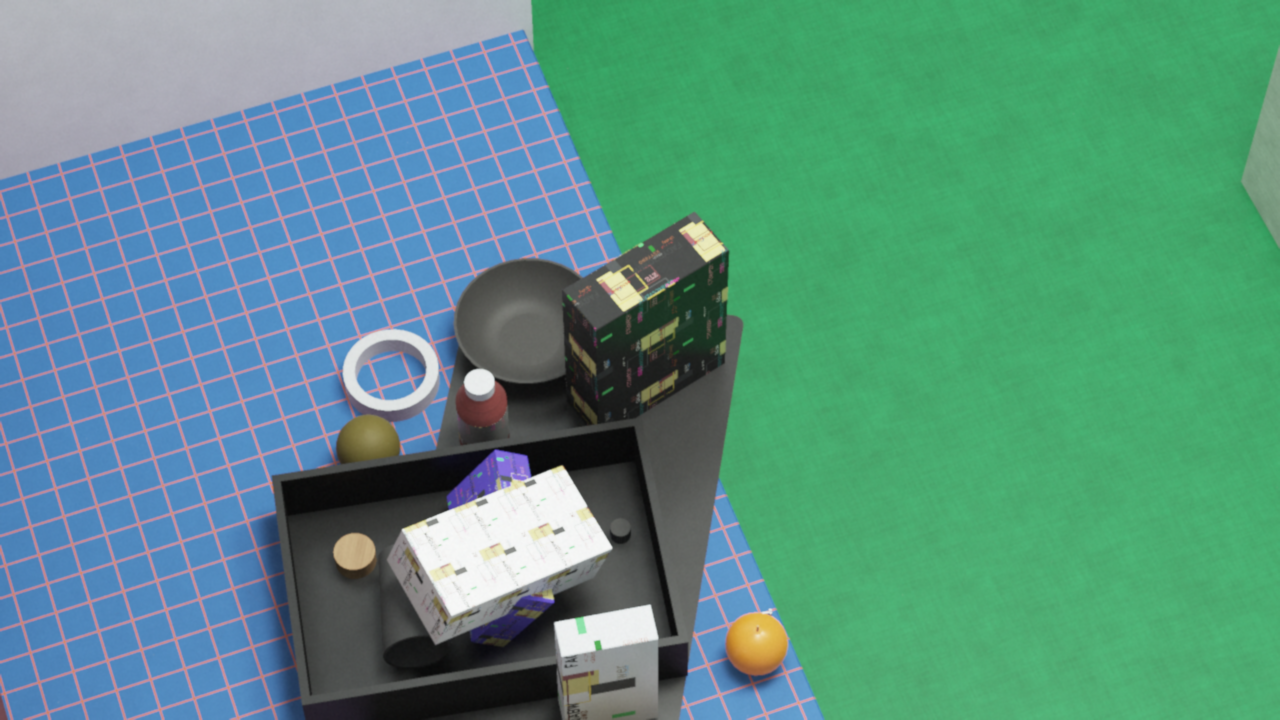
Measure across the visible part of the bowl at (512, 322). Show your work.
True size ≈ 13.8 cm
Opposite edges: (503, 380), (524, 258)
Size in pixels = √((524 − 503)² + (380 − 258)²) = 124 px
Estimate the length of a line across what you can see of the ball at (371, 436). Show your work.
True size ≈ 6.1 cm
Opposite edges: (336, 442), (396, 433)
Size in pixels = √((396 − 336)² + (442 − 433)²) = 61 px
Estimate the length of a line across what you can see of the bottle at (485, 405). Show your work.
True size ≈ 5.2 cm
Opposite edges: (456, 408), (506, 403)
Size in pixels = √((506 − 456)² + (408 − 403)²) = 50 px
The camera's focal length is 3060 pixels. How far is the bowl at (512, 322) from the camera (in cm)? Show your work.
Distance = focal length × true size / size in pixels = 3060 × 13.8 / 124 = 340.5 cm
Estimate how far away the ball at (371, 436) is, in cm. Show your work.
Distance = focal length × true size / size in pixels = 3060 × 6.1 / 61 = 306.0 cm
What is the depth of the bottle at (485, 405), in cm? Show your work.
Distance = focal length × true size / size in pixels = 3060 × 5.2 / 50 = 318.2 cm
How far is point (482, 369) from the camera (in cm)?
319.8
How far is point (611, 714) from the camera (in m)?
3.004
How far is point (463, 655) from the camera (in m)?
3.066
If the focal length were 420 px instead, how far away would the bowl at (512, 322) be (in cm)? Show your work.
Distance = focal length × true size / size in pixels = 420 × 13.8 / 124 = 46.7 cm
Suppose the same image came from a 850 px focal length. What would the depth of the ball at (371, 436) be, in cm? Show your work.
Distance = focal length × true size / size in pixels = 850 × 6.1 / 61 = 85.0 cm
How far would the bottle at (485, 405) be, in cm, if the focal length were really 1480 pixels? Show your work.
Distance = focal length × true size / size in pixels = 1480 × 5.2 / 50 = 153.9 cm
